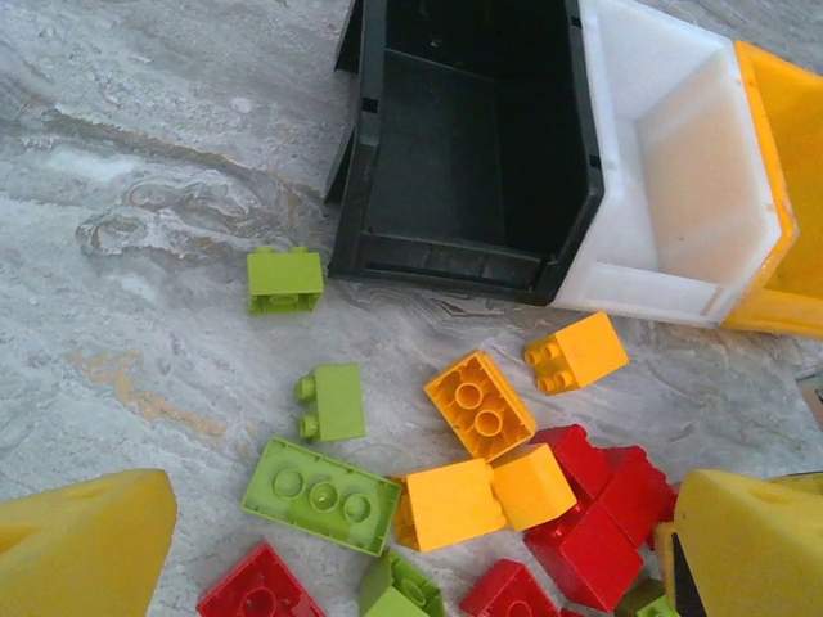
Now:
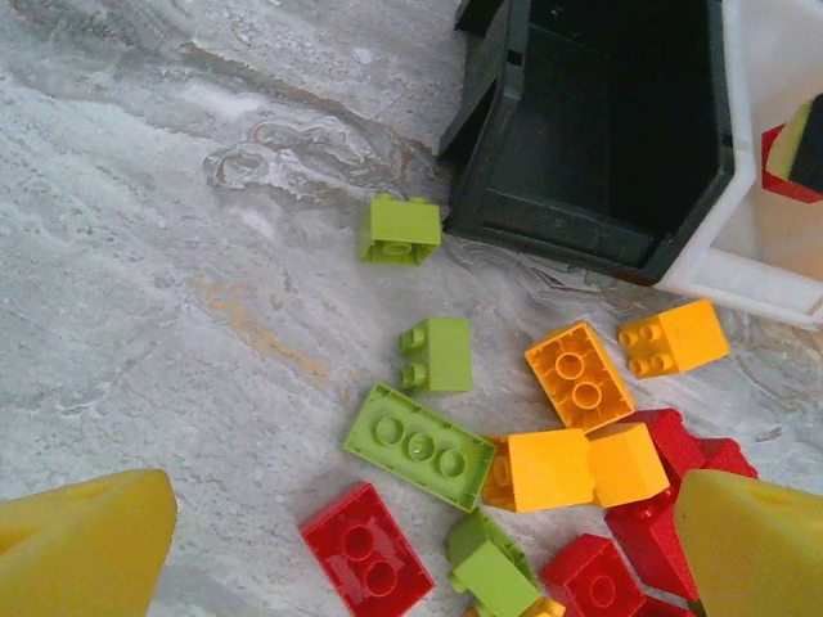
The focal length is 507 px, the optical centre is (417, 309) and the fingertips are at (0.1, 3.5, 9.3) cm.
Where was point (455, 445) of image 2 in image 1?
[360, 489]
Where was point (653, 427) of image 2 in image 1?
[557, 446]
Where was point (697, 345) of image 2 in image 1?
[595, 359]
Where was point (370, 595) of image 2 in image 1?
out of view
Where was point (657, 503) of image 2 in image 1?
[566, 521]
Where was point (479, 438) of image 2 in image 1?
[383, 480]
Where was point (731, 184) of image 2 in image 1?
[603, 203]
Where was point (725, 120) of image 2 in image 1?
[593, 142]
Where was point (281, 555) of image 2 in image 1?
out of view
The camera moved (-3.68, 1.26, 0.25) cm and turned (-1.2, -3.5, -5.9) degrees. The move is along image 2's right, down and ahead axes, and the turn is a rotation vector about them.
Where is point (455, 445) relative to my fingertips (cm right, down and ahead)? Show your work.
In image 1: (360, 489)
Lens distortion: small
With the camera's turn undone = (360, 489) rotated by (1.2, 3.5, 5.9) degrees = (374, 471)
Parallax in x = 374 - 455 = -81 px
Pixels from centre = 374 - 417 = -43 px
Depth = (focal length * move right - pixels from centre * move ahead) / parallax = (507 * (-3.68) - (-43) * 0.25) / (-81) = (-1865.76 - (-10.75)) / (-81) = -1855.01 / (-81) = 22.9 cm
Right of the camera = (x - centre x) * depth / focal length = (455 - 417) * 22.9 / 507 = 1.7 cm
Down from the camera = (y - centre y) * depth / focal length = (445 - 309) * 22.9 / 507 = 6.1 cm
Offset = (right, down, depth) - fingertips = (1.7, 6.1, 22.9) - (0.1, 3.5, 9.3) = (1.6, 2.6, 13.6) cm
Between the fingers? no
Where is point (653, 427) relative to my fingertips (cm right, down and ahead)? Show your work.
In image 1: (557, 446)
Lens distortion: small
With the camera's turn undone = (557, 446) rotated by (1.2, 3.5, 5.9) degrees = (575, 452)
Parallax in x = 575 - 653 = -78 px
Pixels from centre = 575 - 417 = 158 px
Depth = (focal length * move right - pixels from centre * move ahead) / parallax = (507 * (-3.68) - 158 * 0.25) / (-78) = (-1865.76 - 39.5) / (-78) = -1905.26 / (-78) = 24.4 cm
Right of the camera = (x - centre x) * depth / focal length = (653 - 417) * 24.4 / 507 = 11.4 cm
Down from the camera = (y - centre y) * depth / focal length = (427 - 309) * 24.4 / 507 = 5.7 cm
Offset = (right, down, depth) - fingertips = (11.4, 5.7, 24.4) - (0.1, 3.5, 9.3) = (11.3, 2.2, 15.1) cm
Between the fingers? no
